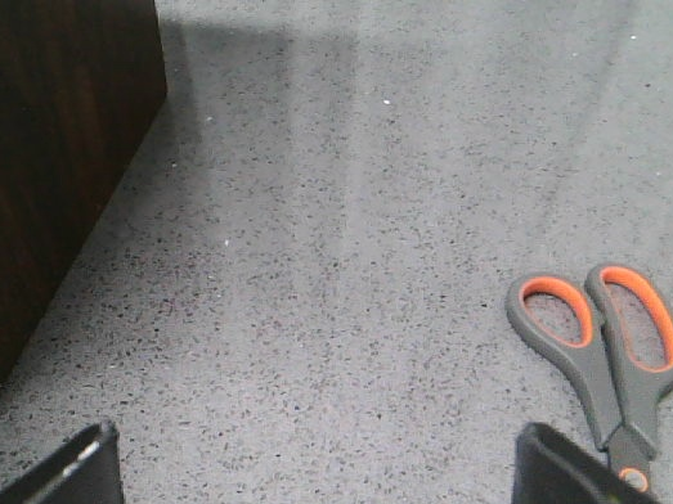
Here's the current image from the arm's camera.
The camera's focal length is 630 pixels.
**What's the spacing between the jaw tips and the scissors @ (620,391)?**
about 20.1cm

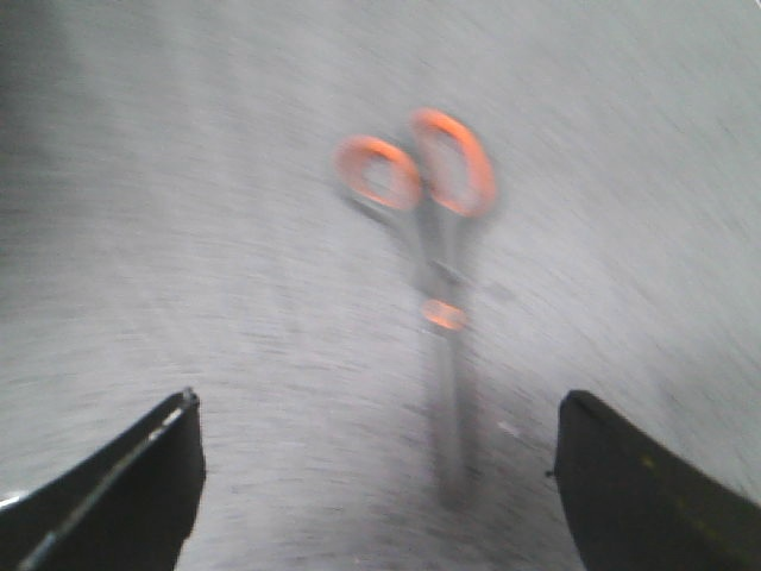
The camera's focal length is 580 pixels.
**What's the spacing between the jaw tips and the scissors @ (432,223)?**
about 16.7cm

